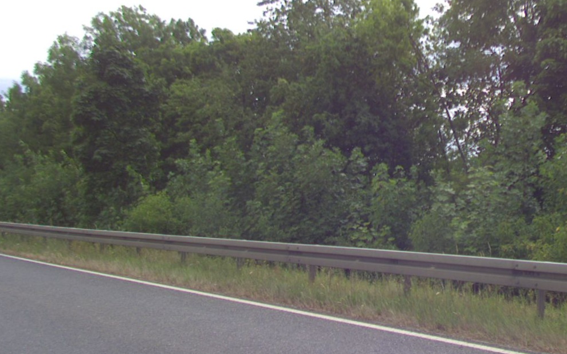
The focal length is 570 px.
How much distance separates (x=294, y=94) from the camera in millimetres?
19147

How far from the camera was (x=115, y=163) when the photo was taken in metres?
19.7

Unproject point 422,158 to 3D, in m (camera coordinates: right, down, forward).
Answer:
(5.27, -0.69, 21.19)

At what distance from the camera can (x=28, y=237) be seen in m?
18.8

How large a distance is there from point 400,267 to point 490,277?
1354 mm

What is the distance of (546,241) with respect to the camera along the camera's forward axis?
8737 millimetres

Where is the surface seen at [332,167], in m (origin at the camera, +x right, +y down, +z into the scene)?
(1.10, -0.19, 12.53)

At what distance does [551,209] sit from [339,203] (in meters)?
5.06

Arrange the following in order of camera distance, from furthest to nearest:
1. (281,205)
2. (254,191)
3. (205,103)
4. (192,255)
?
1. (205,103)
2. (254,191)
3. (281,205)
4. (192,255)

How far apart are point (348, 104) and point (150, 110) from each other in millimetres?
7142

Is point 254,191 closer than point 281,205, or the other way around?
point 281,205

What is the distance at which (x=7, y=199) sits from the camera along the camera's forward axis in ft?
85.5

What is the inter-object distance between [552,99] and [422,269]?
33.3ft

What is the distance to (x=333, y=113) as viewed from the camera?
18.2m

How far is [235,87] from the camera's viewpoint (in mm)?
23508

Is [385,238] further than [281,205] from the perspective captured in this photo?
No

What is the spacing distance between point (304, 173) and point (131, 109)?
9.49 metres

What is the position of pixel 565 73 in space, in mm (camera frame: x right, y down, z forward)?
(6906, -2498, 13229)

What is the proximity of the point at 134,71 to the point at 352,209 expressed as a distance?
37.5 feet

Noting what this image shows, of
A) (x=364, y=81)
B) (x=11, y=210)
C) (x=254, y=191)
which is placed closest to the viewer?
(x=254, y=191)

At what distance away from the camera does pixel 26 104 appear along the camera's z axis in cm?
4814

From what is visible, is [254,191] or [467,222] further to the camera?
[254,191]

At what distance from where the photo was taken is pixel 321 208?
13079mm
